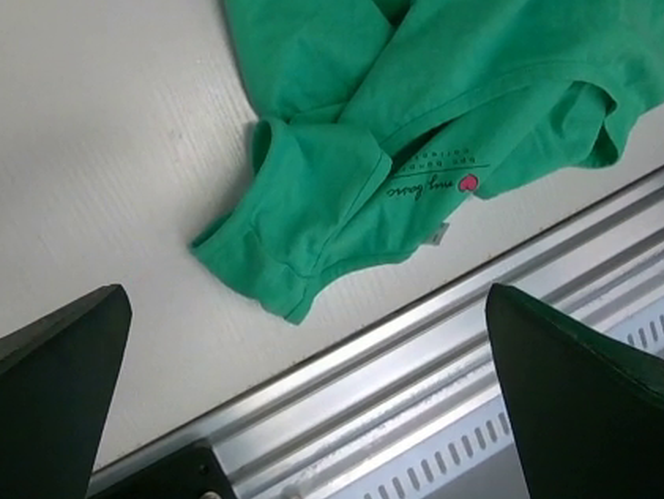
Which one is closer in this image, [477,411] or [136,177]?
[136,177]

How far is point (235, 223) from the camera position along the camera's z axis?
33.9 centimetres

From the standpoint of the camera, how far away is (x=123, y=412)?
1.199 feet

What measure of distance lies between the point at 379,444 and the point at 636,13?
313 millimetres

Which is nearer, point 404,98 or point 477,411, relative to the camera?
point 404,98

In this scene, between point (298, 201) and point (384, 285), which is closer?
point (298, 201)

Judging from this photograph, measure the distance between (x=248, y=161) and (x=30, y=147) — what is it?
4.75 inches

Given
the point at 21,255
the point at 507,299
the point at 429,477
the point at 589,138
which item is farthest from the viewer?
the point at 429,477

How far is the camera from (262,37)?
13.41 inches

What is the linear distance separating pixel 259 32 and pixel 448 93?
4.41 inches

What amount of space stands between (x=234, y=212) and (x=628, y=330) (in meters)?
0.322

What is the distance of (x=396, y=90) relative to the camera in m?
0.350

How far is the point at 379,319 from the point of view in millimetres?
414

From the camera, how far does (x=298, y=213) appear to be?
345mm

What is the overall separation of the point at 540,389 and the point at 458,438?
1.122ft

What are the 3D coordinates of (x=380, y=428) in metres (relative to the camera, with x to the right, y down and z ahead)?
(0.032, 0.119, 0.420)

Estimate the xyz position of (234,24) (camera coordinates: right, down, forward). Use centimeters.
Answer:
(-5.5, -12.6, 34.1)

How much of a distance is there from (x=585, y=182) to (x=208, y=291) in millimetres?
277

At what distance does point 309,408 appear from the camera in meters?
0.401

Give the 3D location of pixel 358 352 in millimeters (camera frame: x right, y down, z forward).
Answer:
(17, 67, 407)

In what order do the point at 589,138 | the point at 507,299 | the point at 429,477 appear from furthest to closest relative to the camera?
the point at 429,477 > the point at 589,138 > the point at 507,299

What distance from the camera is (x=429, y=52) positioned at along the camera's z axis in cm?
34.3

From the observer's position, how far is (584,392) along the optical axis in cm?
10.0
